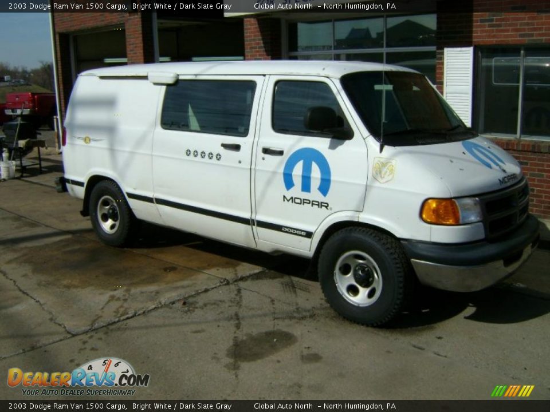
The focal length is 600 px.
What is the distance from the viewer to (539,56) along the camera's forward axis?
776 cm

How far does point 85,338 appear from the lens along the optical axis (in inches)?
186

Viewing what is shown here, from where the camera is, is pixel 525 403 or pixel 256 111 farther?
pixel 256 111

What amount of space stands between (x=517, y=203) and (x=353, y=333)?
1.73 metres

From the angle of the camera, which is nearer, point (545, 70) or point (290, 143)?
point (290, 143)

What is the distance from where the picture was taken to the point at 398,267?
457cm

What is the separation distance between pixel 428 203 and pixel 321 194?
939mm

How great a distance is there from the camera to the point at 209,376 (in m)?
4.11

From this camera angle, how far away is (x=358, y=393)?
3.90m

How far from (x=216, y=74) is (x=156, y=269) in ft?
7.00

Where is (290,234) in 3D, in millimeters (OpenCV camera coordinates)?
(133, 248, 5258)

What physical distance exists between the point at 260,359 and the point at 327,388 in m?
0.62

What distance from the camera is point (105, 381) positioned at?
4.11 meters

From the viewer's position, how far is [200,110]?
235 inches

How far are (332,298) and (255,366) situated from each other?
107 cm

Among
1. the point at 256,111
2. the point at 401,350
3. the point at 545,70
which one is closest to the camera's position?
the point at 401,350

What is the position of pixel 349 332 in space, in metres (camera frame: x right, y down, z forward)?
(0.60, 1.01, 4.80)

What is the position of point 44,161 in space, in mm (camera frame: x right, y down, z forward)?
(-5804, -1118, 15125)

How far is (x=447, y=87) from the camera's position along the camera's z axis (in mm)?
8555

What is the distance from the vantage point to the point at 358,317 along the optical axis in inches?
192

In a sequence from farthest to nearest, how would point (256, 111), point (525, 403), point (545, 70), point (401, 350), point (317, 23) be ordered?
point (317, 23) > point (545, 70) > point (256, 111) > point (401, 350) > point (525, 403)

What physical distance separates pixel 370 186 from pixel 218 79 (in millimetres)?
2034

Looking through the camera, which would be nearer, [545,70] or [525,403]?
[525,403]
